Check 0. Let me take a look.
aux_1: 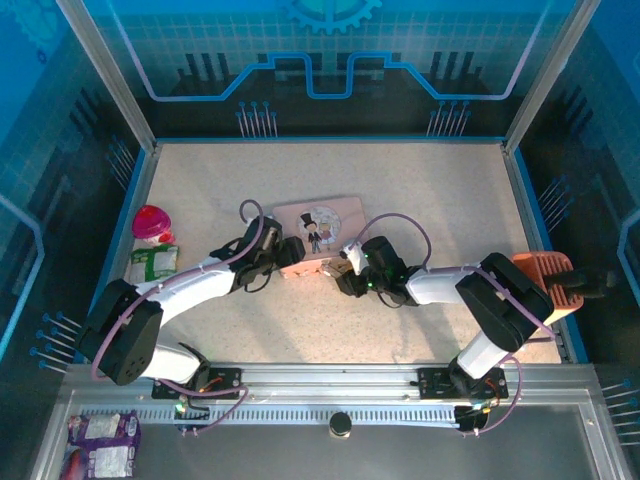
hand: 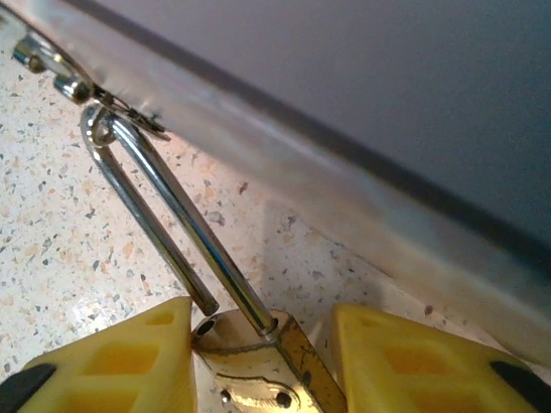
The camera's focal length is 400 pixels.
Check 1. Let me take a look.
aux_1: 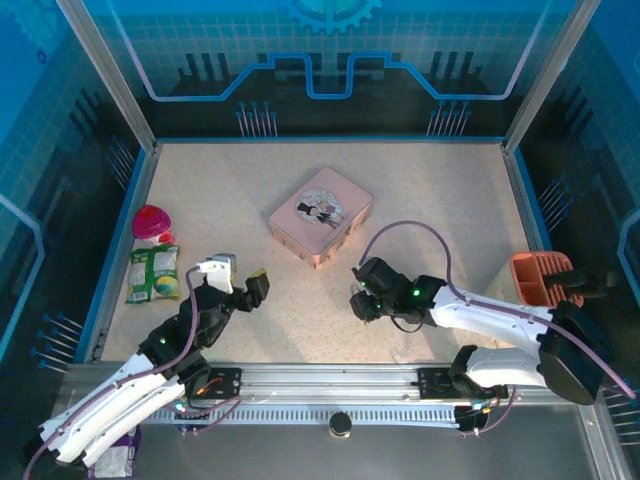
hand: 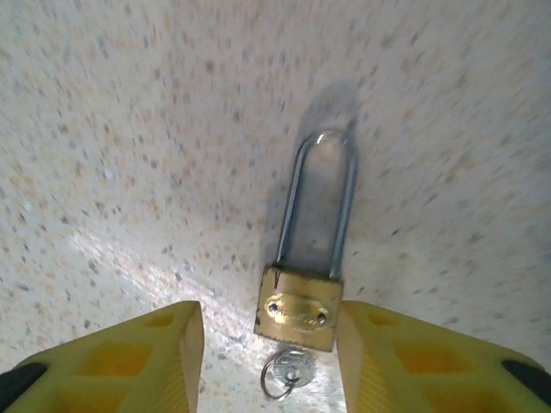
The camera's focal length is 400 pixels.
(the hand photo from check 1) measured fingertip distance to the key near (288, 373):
7.1 cm
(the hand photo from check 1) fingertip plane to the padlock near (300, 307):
3.9 cm
